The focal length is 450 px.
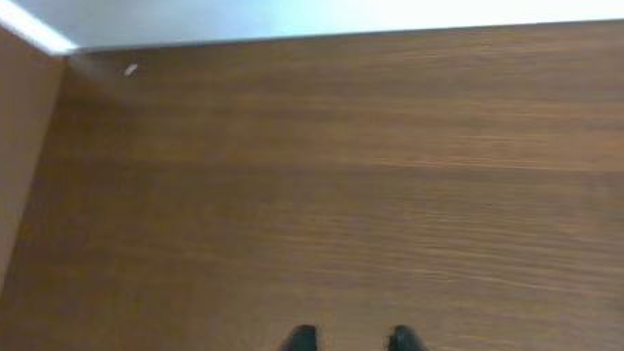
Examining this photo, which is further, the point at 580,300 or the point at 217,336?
the point at 217,336

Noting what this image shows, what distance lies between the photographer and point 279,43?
0.52 meters

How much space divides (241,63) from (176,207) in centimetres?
17.8

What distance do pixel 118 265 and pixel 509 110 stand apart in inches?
16.99

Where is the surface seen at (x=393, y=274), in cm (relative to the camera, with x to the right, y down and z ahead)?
(7.3, 8.8, 39.7)

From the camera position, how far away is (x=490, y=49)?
0.43m

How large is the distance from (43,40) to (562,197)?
622 mm

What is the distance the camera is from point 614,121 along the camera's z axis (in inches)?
14.53

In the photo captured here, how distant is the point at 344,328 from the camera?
1.306 ft

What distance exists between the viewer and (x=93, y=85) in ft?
1.97

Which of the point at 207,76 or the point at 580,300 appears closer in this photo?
the point at 580,300

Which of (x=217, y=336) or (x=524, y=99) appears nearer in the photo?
(x=524, y=99)

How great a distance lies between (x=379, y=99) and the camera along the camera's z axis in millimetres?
455

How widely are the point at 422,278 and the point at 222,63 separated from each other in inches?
13.13

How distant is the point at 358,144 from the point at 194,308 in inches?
9.01

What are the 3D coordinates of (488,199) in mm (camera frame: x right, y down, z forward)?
(158, 21, 387)

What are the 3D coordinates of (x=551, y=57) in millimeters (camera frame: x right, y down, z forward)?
(227, -112, 406)

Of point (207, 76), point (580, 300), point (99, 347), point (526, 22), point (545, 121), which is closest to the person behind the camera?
point (580, 300)

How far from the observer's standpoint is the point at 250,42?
53.5 centimetres

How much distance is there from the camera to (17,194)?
0.57 m

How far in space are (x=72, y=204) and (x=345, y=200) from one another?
12.97 inches

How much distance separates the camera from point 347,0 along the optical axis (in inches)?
17.44

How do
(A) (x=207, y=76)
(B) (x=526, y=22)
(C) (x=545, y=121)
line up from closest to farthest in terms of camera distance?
(C) (x=545, y=121), (B) (x=526, y=22), (A) (x=207, y=76)
